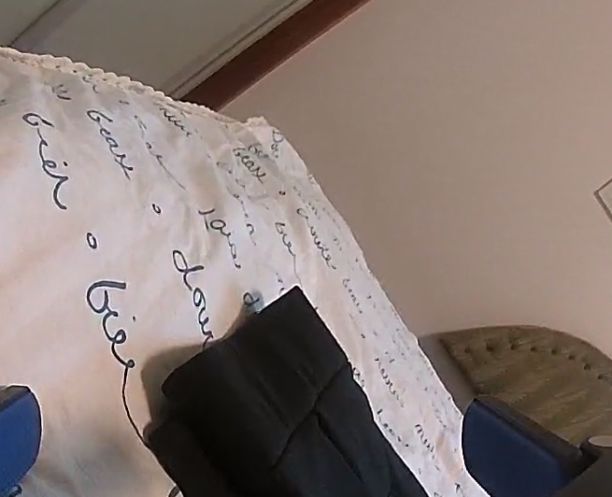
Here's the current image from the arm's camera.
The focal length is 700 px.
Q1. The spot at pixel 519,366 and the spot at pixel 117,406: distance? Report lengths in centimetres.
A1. distance from the spot at pixel 519,366 to the spot at pixel 117,406 is roughly 149.1 cm

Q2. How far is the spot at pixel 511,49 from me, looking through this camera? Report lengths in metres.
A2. The camera sees the spot at pixel 511,49 at a depth of 1.547 m.

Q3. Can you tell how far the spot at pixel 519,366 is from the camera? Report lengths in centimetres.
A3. The spot at pixel 519,366 appears at a camera distance of 154.9 cm.

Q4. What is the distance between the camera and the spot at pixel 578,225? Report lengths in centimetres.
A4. The distance between the lens and the spot at pixel 578,225 is 155.2 cm.

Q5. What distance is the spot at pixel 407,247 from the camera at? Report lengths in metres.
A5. The spot at pixel 407,247 lies at roughly 1.606 m from the camera.

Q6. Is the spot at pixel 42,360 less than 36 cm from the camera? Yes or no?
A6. yes

